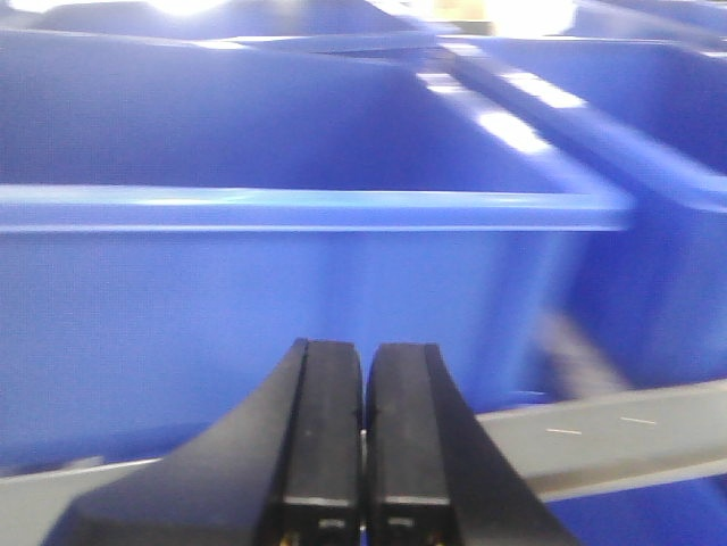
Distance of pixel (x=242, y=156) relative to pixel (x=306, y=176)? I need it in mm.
~76 mm.
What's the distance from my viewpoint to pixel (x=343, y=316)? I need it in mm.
~301 mm.
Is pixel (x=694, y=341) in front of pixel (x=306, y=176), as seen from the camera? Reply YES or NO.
YES.
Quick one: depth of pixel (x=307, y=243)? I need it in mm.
~281 mm.
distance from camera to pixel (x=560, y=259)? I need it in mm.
~322 mm.
